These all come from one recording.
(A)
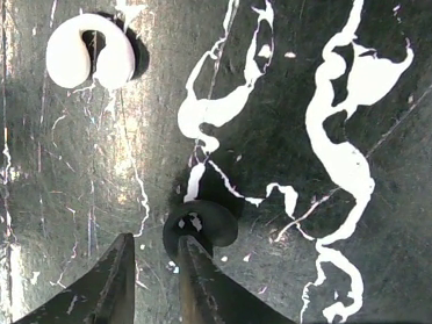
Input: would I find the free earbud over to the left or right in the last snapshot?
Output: left
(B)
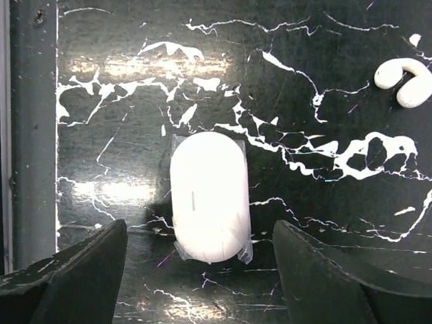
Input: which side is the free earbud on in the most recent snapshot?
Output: right
